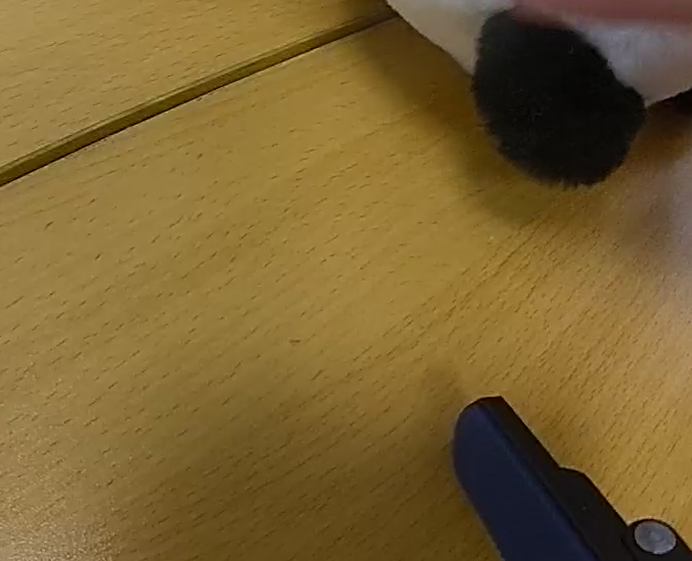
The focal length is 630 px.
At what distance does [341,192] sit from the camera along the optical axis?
14.6 cm

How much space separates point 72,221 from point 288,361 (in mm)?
56

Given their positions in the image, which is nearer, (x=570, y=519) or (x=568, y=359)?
(x=570, y=519)

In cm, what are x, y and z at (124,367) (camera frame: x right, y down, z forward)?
(-4.1, 1.7, 11.4)

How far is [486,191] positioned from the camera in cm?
15.7

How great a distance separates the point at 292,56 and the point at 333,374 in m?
0.091

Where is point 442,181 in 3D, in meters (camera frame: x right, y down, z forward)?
(0.024, -0.024, 0.155)

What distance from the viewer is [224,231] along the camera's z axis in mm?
134

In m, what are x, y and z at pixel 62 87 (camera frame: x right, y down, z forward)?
(-0.071, -0.049, 0.144)

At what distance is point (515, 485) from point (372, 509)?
3.0 centimetres

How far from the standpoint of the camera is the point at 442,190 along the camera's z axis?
154mm

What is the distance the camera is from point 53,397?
107 millimetres

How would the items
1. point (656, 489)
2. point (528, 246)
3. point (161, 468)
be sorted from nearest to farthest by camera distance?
point (161, 468), point (656, 489), point (528, 246)

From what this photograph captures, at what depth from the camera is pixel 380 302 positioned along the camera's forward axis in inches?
5.28

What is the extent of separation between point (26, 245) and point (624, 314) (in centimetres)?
14.2

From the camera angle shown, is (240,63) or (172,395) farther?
(240,63)

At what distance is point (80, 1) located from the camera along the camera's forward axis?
162mm

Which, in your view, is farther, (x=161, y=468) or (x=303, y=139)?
(x=303, y=139)

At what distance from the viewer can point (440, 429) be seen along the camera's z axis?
0.406 feet

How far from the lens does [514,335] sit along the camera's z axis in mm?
138

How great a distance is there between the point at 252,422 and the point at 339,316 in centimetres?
2.9

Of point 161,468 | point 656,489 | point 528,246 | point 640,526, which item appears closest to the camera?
point 640,526

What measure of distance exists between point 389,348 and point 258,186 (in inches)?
1.86
